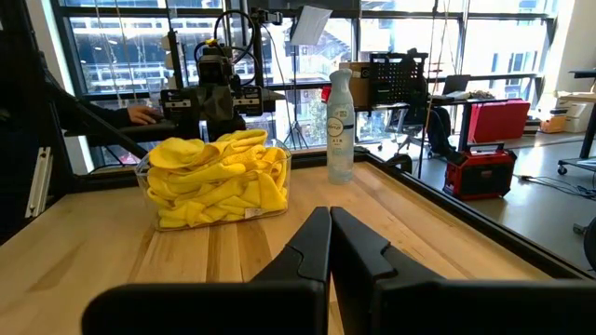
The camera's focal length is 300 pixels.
Please tell me how long the cloth at pixel (216, 180) is.
=> About 0.227 meters.
